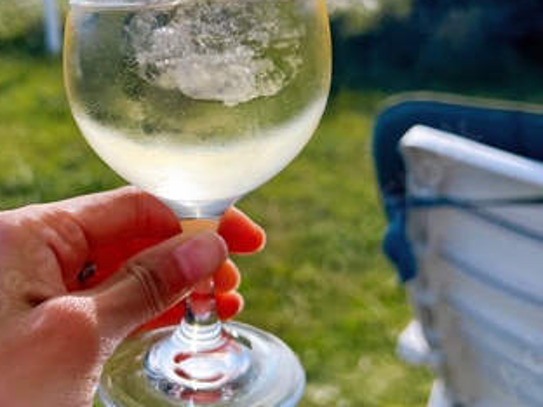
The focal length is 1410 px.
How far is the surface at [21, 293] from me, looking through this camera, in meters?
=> Roughly 0.460 meters
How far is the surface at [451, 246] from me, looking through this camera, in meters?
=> Roughly 0.619 meters
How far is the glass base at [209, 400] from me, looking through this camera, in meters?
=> Roughly 0.484 meters
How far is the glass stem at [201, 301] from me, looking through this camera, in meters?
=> Roughly 0.498 meters
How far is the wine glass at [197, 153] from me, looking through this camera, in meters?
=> Roughly 0.445 meters
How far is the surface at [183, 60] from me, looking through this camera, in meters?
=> Roughly 0.435 meters
